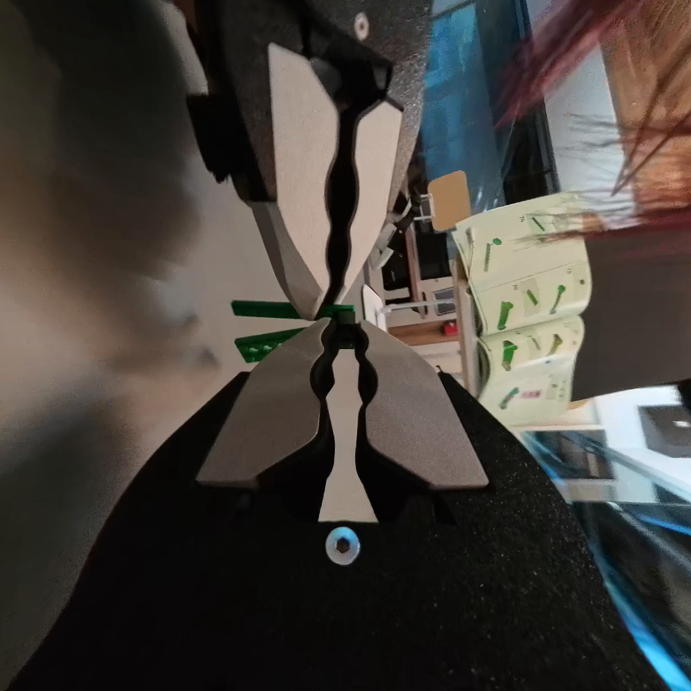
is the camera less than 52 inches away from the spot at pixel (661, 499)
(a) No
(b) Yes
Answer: a
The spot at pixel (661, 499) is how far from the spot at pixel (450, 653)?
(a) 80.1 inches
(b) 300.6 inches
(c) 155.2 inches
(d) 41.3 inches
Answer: c
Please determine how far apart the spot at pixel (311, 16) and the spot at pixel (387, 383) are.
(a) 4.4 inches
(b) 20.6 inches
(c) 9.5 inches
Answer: a
